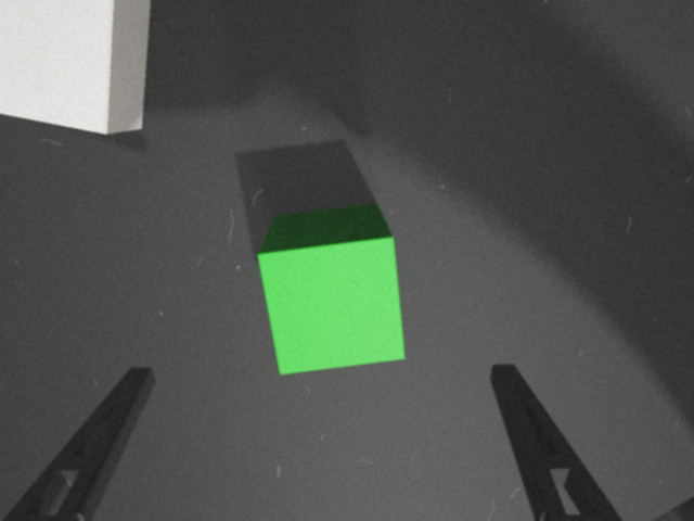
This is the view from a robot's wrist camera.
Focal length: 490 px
Along the gripper's forward direction, how far do the fingertips have left to the block located at (332, 289)? 4.8 cm
Would you need to slide right to line up with the point at (209, 516)? no
What distance lies between the point at (561, 408) and the tips of the gripper? 18.7 cm
The point at (188, 403) right of the gripper? no
